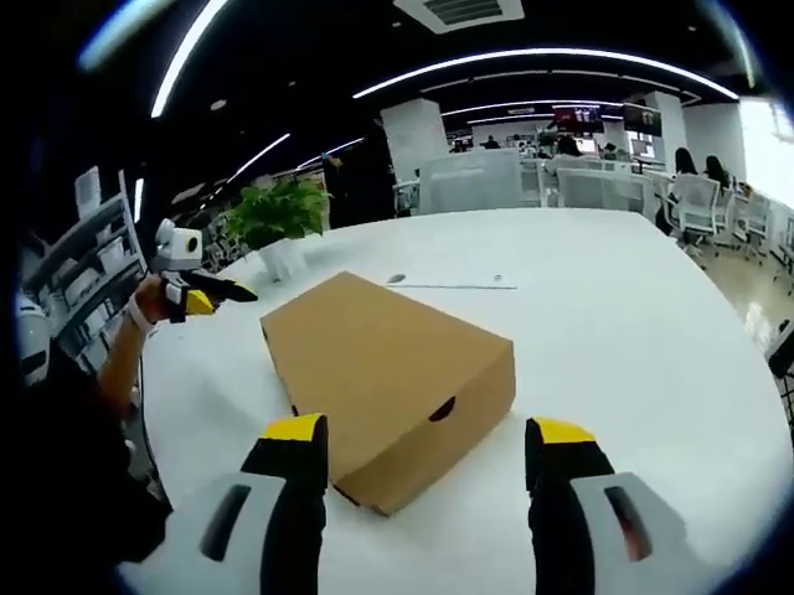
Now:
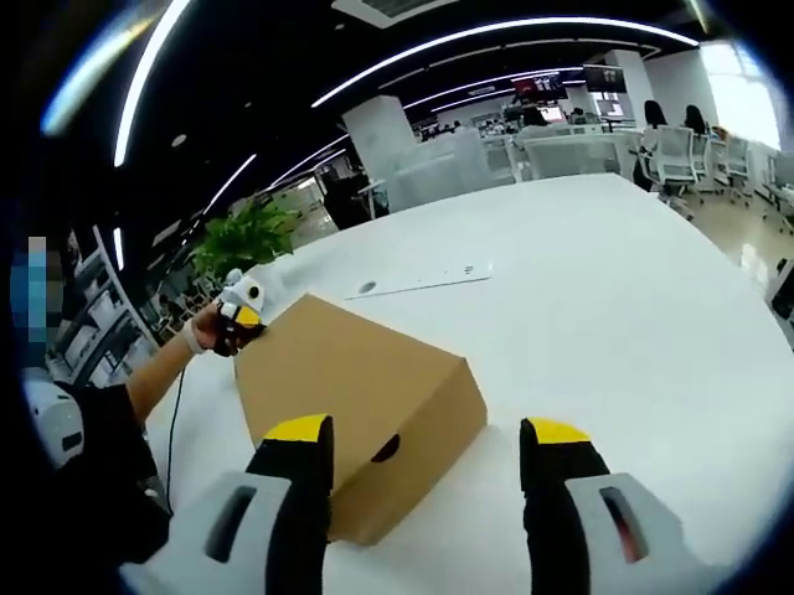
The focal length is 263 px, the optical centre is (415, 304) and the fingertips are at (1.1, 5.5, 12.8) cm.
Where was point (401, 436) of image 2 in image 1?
[456, 399]
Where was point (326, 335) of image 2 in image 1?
[372, 309]
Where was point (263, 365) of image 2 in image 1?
[297, 328]
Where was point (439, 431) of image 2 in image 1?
[482, 404]
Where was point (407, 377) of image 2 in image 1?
[461, 352]
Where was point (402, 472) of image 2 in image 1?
[445, 437]
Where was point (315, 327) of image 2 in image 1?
[357, 302]
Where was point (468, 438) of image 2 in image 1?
[498, 417]
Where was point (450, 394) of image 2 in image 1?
[498, 370]
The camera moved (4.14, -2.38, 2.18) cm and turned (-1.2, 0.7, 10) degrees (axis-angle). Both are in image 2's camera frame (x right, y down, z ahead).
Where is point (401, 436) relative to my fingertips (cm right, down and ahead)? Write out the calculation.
Match in image 1: (456, 399)
Lens distortion: too large to triangulate
Depth ≈ 13.4 cm
Right of the camera ≈ -0.8 cm
Down from the camera ≈ 7.5 cm
From the fingertips = (right, down, depth) − fingertips = (-0.8, 7.5, 13.4) − (1.1, 5.5, 12.8) = (-1.9, 2.0, 0.6) cm
Would closing now pinch that exact spot? no
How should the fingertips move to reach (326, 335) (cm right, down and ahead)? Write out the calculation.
Match in image 1: (372, 309)
Lens distortion: too large to triangulate
Depth ≈ 25.0 cm
Right of the camera ≈ -8.8 cm
Down from the camera ≈ 3.1 cm
From the fingertips = (right, down, depth) − fingertips = (-8.8, 3.1, 25.0) − (1.1, 5.5, 12.8) = (-9.9, -2.4, 12.2) cm
Would closing now pinch that exact spot? no
